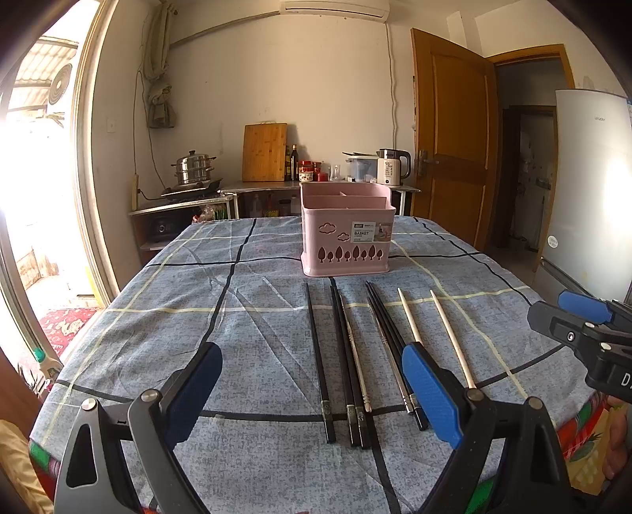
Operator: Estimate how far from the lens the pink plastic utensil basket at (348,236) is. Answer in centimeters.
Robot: 37.4 centimeters
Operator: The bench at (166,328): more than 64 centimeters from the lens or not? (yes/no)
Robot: no
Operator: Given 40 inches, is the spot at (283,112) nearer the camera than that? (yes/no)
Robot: no
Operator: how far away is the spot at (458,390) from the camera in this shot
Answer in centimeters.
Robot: 7.0 centimeters
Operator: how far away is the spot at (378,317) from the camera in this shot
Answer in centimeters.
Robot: 29.1 centimeters
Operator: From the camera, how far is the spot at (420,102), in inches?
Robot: 45.8 inches
